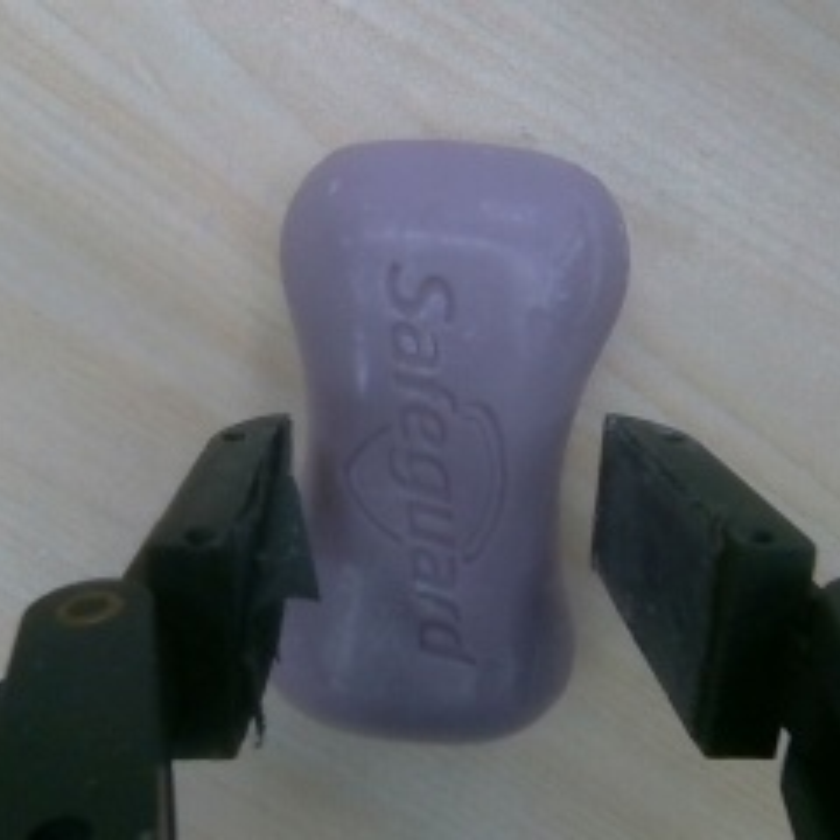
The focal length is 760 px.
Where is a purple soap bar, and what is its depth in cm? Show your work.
Location: (453, 239)
Opposite edges: (449, 740), (454, 145)
Span in pixels = sqrt((454 - 449)**2 + (740 - 145)**2) = 595 px
Actual span ~ 8.9 cm
Depth = focal length * actual span / span in pixels = 760 * 8.9 / 595 = 11.4 cm
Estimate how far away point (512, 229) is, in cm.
10.6
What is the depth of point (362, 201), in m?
0.108
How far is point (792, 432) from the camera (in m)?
0.137
